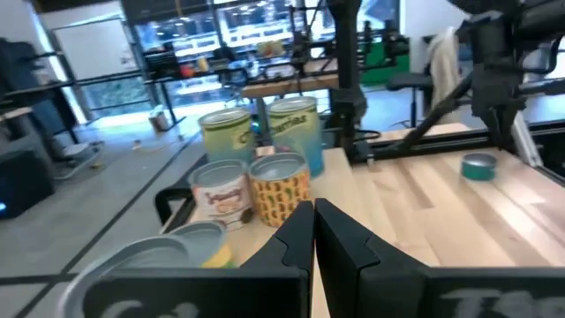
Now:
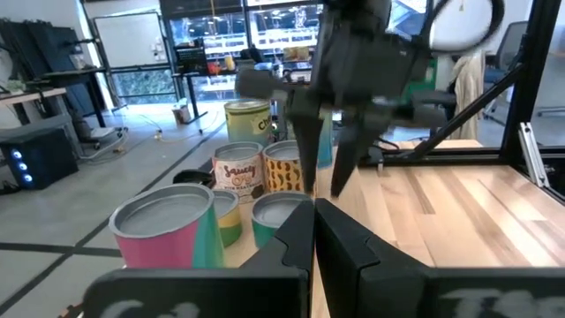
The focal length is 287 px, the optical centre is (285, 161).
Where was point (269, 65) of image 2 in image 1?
[243, 63]
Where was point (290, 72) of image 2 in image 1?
[265, 69]
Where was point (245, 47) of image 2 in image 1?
[217, 46]
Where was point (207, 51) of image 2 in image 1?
[178, 54]
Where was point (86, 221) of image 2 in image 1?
[69, 245]
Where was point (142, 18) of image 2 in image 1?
[105, 25]
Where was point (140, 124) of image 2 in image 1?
[117, 136]
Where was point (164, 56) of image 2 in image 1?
[134, 64]
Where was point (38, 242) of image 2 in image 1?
[18, 274]
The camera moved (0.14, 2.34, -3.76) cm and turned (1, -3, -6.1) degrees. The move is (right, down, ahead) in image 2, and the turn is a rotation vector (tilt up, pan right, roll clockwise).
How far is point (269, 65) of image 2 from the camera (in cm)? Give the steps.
Match in image 1: (243, 63)
Lens distortion: small
With the camera's turn undone = (243, 63) rotated by (-1, 3, 6.1) degrees = (269, 66)
Shift in y = 66 − 65 = 1 px, too small to triangulate
Estimated depth ≈ 390.2 cm
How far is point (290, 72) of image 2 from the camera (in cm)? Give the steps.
Match in image 1: (265, 69)
Lens distortion: small
With the camera's turn undone = (265, 69) rotated by (-1, 3, 6.1) degrees = (290, 74)
Shift in y = 74 − 72 = 2 px, too small to triangulate
Estimated depth ≈ 244.1 cm
